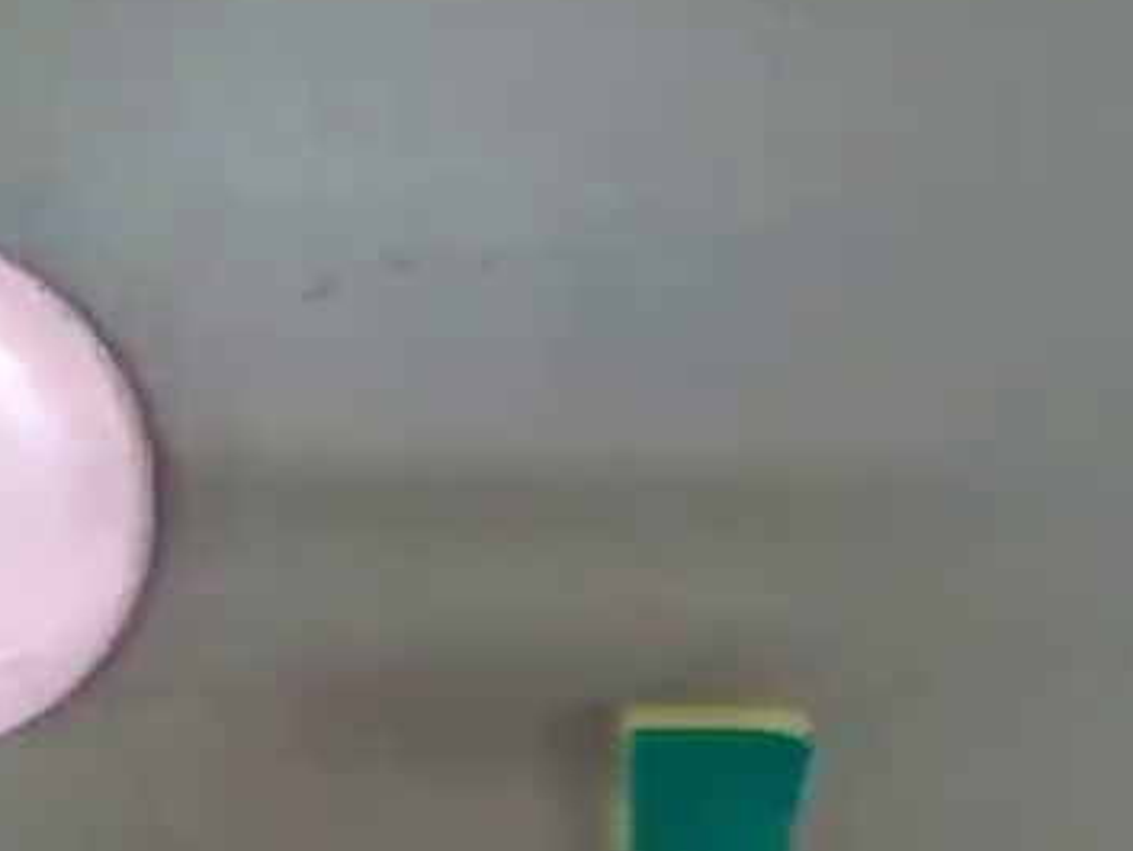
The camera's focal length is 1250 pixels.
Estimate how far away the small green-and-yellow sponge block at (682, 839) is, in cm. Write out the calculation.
True span: about 6.3 cm
Edge pixels: (617, 837), (787, 843)
Apparent span = sqrt((787 - 617)^2 + (843 - 837)^2) = 170 px
Distance from the camera = focal length * true span / apparent span = 1250 * 6.3 / 170 = 46.3 cm
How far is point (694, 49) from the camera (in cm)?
44.3
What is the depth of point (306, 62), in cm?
44.8
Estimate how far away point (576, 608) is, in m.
0.477
